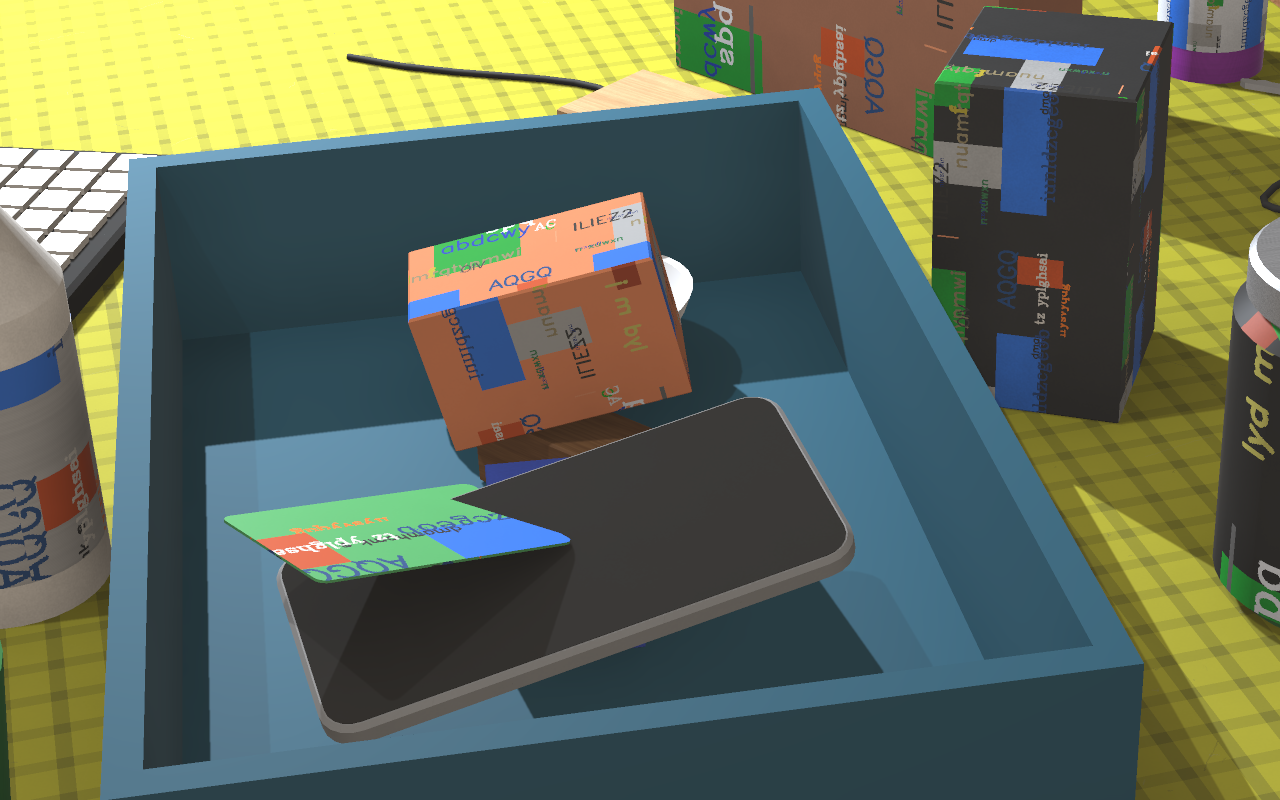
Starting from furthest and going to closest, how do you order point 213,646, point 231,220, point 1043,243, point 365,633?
point 231,220
point 1043,243
point 213,646
point 365,633

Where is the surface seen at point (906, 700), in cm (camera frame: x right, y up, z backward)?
(6.6, -7.5, -63.3)

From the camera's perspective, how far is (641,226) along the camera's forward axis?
0.813 metres

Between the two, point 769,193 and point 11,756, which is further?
point 769,193

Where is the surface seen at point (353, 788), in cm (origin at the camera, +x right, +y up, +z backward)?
(-7.0, -9.5, -62.0)

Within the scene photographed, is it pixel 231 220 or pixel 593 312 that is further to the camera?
pixel 231 220

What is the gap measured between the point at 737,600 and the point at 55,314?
9.12 inches

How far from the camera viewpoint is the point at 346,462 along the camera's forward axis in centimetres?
88.1

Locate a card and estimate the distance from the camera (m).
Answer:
[389,534], 0.722 m

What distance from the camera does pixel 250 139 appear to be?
1133 mm

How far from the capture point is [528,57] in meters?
1.202

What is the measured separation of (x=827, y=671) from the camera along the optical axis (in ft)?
2.504

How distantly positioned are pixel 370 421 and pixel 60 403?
0.475 feet

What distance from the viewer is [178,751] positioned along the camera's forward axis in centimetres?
72.9

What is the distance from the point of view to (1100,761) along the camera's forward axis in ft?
2.141

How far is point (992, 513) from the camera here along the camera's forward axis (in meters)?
0.734

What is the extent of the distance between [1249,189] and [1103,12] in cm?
20.4

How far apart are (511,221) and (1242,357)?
316 mm
